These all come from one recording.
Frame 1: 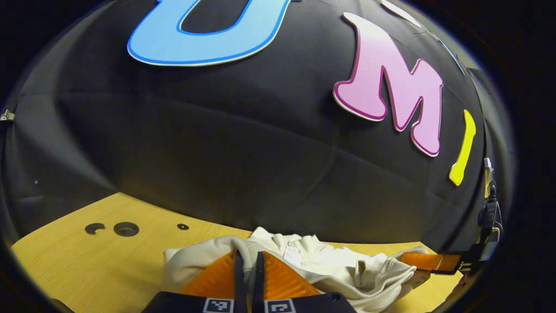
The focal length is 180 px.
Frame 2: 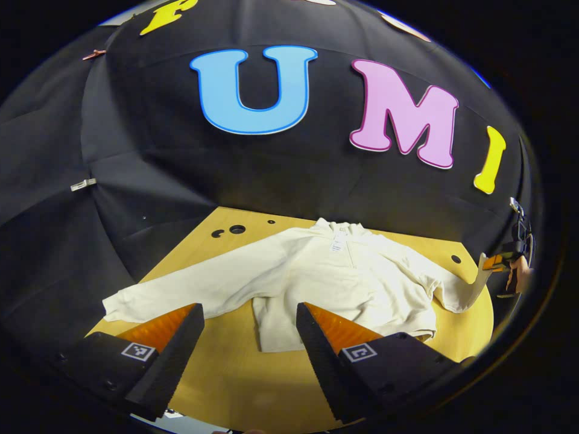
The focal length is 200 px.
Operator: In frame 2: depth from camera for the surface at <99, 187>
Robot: Estimated at 439mm.
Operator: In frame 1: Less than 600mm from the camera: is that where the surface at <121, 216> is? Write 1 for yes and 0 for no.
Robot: 1
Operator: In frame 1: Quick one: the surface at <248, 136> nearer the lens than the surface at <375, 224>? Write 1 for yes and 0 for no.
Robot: 1
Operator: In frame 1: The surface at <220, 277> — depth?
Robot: Around 76mm.
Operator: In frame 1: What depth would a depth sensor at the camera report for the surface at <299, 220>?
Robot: Roughly 356mm.
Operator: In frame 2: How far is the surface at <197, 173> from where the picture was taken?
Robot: It's roughly 609mm from the lens.
